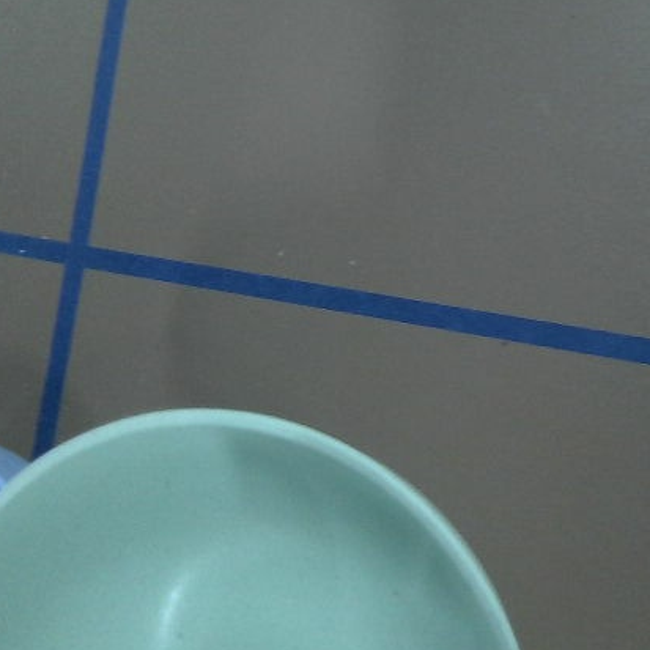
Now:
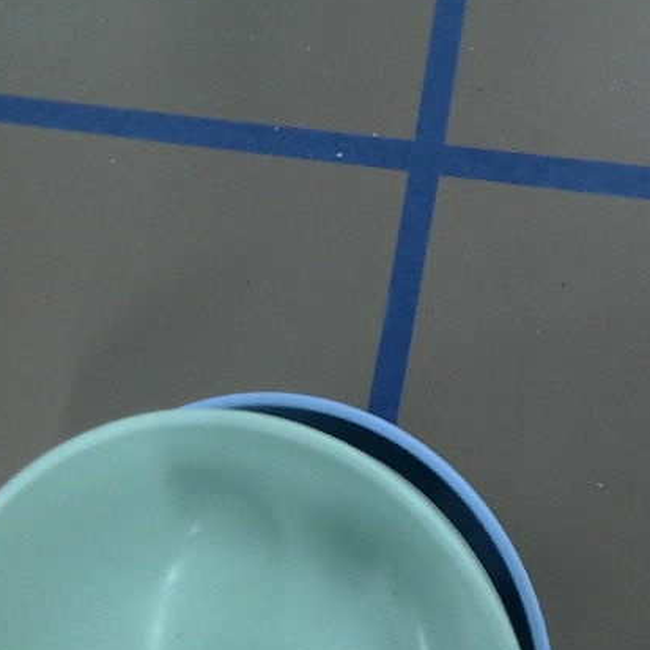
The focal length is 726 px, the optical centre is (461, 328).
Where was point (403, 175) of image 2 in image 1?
[61, 267]
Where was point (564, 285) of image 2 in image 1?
[159, 348]
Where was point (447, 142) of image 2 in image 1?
[90, 245]
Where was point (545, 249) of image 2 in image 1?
[147, 322]
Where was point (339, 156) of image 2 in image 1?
[23, 252]
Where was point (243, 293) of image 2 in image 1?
out of view
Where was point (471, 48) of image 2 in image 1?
[108, 178]
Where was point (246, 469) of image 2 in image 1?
out of view
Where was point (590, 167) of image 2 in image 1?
[178, 266]
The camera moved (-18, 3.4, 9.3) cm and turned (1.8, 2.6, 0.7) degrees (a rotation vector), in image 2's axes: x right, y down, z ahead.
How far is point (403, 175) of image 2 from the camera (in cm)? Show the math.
In image 1: (61, 267)
Lens distortion: small
Corrected for the turn = (61, 267) rotated by (-1.8, -2.6, -0.7) degrees = (17, 294)
Disparity in x = 17 - 403 = -386 px
Pixels from centre = 17 - 461 = -444 px
Depth = (focal length * move right - pixels from centre * move ahead) / disparity = (726 * (-18) - (-444) * 9.3) / (-386) = (-13068 - (-4129.2)) / (-386) = -8938.8 / (-386) = 23.2 cm
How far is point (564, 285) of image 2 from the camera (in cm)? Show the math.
In image 1: (159, 348)
Lens distortion: small
Corrected for the turn = (159, 348) rotated by (-1.8, -2.6, -0.7) degrees = (120, 375)
Disparity in x = 120 - 564 = -444 px
Pixels from centre = 120 - 461 = -341 px
Depth = (focal length * move right - pixels from centre * move ahead) / disparity = (726 * (-18) - (-341) * 9.3) / (-444) = (-13068 - (-3171.3)) / (-444) = -9896.7 / (-444) = 22.3 cm
